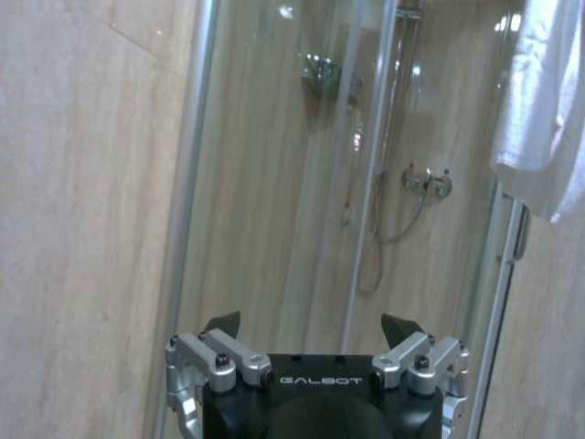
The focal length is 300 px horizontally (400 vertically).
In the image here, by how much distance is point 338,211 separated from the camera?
1.938 feet

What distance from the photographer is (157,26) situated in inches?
23.18

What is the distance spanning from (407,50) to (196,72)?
0.97 meters

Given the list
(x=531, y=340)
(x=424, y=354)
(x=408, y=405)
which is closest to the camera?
(x=408, y=405)

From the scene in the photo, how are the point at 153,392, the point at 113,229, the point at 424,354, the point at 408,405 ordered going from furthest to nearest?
the point at 153,392 > the point at 113,229 > the point at 424,354 > the point at 408,405

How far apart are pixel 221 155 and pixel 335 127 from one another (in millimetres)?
264

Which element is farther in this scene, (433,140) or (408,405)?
(433,140)

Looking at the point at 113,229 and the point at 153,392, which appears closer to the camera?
the point at 113,229

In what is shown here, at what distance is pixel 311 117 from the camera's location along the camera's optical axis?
0.61 metres

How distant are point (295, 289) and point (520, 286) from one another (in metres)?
0.97

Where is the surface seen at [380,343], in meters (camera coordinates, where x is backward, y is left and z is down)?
(-1.259, -0.340, 0.372)

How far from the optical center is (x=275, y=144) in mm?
634

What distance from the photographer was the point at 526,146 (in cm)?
55.1

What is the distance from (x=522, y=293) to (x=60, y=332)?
4.537 ft

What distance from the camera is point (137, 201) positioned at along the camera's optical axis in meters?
0.61

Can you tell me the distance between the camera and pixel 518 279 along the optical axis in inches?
43.63

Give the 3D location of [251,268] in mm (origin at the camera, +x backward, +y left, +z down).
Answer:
(-650, 104, 70)

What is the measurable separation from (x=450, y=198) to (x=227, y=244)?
0.97 metres

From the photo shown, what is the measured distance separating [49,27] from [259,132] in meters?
0.36

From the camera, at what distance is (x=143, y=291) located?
2.196 ft

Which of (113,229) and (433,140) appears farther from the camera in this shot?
(433,140)

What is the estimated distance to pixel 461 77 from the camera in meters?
1.24

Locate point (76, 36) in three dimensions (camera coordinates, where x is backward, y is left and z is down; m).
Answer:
(-0.462, 0.350, -0.222)
